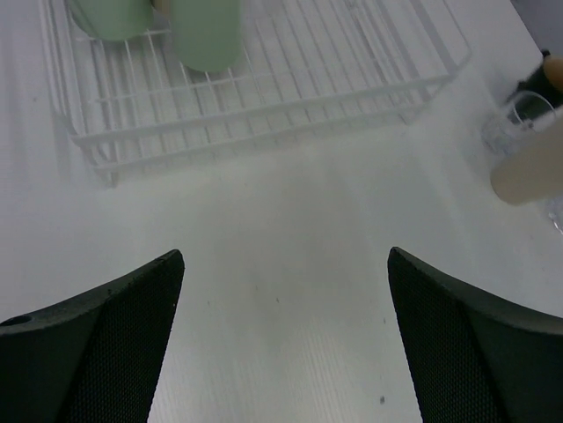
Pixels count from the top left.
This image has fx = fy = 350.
**What's the fingertip-to-target distance if the target is the rack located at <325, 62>?**
42.2 cm.

**how far left-right is the mint green cup located at <106, 19> relative to the hand**
Left by 18.9 cm.

**Along the direction of approach, how far does the mint green cup located at <106, 19> lie ahead of the tips?**
30.9 cm.

